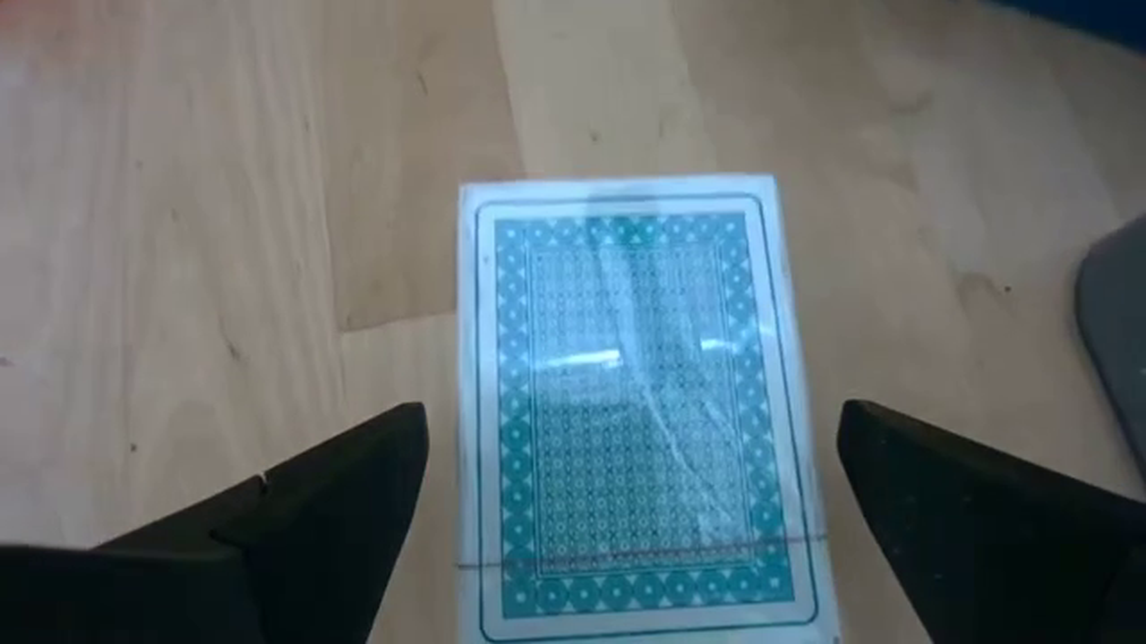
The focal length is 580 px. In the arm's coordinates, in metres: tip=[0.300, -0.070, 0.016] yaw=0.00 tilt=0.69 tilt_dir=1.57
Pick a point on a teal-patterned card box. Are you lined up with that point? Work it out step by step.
Teal-patterned card box: at (627, 394)
Going straight down, the gripper lands at: (625, 434)
Error right in the picture ~ 0.000 m
Error up in the picture ~ 0.008 m
Picture right, in the arm's axes = (cos(yaw), sin(yaw)) = (cos(0.00), sin(0.00)) = (1.000, 0.000)
Picture up, in the arm's axes = (-sin(yaw), cos(yaw)) = (0.000, 1.000)
Move = error right * picture right + error up * picture up = 0.000 * (1.000, 0.000) + 0.008 * (0.000, 1.000) = (0.000, 0.008) m
Goal = tip + move = (0.300, -0.070) + (0.000, 0.008) = (0.300, -0.062) m
Length of the move = sqrt(0.000**2 + 0.008**2) = 0.008 m
Lined up (within 0.02 m)? 0.008 < 0.02, so yes
